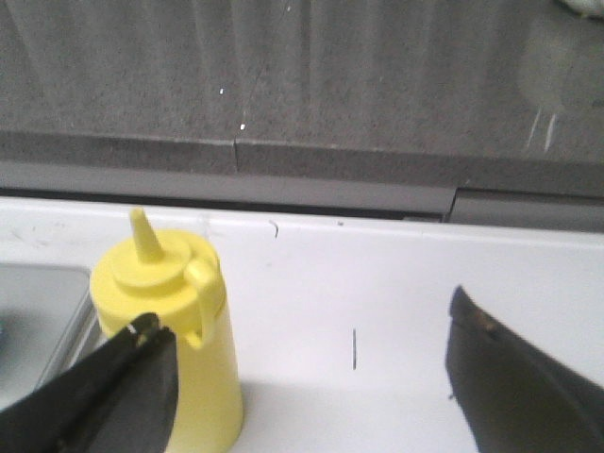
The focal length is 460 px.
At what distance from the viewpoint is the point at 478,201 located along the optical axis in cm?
48.5

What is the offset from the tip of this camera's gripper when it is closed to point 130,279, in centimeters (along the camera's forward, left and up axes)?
(8.9, 7.7, 0.4)

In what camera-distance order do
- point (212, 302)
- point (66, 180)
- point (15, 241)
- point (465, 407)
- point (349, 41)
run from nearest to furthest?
point (465, 407) < point (212, 302) < point (15, 241) < point (66, 180) < point (349, 41)

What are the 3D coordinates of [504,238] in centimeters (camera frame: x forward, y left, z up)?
(48.7, -21.4, -2.4)

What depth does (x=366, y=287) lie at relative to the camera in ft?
1.418

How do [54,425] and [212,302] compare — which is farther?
[212,302]

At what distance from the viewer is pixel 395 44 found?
64.6 cm

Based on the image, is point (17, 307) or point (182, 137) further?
point (182, 137)

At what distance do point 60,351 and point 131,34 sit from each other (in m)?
0.475

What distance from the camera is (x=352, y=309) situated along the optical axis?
1.355 ft

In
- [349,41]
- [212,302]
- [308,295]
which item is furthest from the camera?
[349,41]

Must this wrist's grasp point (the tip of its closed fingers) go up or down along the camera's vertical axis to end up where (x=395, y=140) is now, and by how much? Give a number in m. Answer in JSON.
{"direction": "up", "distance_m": 0.106}

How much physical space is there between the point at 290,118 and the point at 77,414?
43.4cm

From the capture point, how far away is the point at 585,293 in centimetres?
43.2

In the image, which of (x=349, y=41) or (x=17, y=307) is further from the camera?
(x=349, y=41)

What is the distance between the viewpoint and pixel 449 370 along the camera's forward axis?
0.114m

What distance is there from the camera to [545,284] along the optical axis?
1.440 feet

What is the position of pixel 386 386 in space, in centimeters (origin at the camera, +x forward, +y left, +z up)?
(35.7, -6.7, -13.1)

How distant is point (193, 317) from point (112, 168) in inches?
12.65

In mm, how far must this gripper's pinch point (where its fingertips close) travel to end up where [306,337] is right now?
282

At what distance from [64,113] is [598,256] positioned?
56.0cm

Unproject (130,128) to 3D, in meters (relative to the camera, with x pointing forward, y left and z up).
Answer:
(0.462, 0.167, 0.086)

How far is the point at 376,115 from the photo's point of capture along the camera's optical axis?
1.615ft

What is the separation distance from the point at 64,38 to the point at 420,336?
0.596 meters

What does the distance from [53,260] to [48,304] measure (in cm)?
9.9

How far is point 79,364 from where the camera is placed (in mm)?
87

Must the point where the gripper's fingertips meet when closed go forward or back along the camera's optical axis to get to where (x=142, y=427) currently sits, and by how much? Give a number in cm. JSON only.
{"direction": "back", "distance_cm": 2.1}
